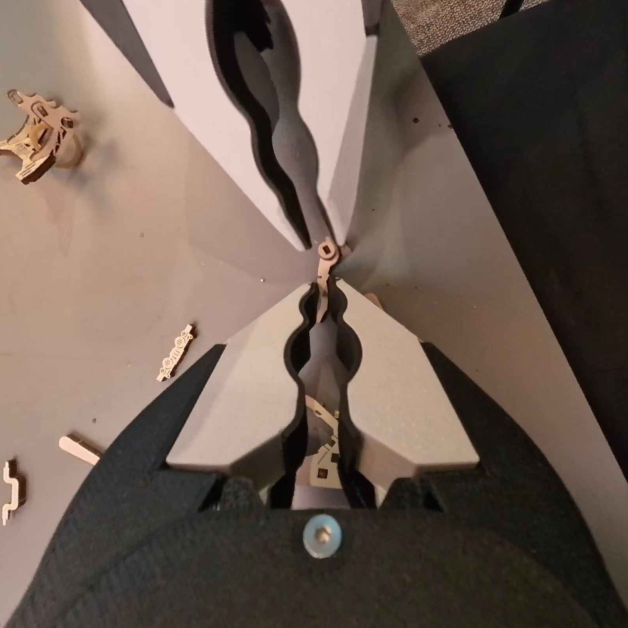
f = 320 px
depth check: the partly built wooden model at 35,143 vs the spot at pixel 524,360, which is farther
The partly built wooden model at 35,143, it's more distant.

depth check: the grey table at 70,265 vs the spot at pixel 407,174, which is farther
The grey table at 70,265, it's more distant.

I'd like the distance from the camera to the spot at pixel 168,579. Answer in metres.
Somewhere near 0.045 metres.

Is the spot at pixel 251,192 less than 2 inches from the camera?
no

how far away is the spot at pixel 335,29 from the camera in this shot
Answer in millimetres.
I'd say 82 millimetres.

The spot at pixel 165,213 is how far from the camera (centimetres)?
That's 17.1 centimetres.

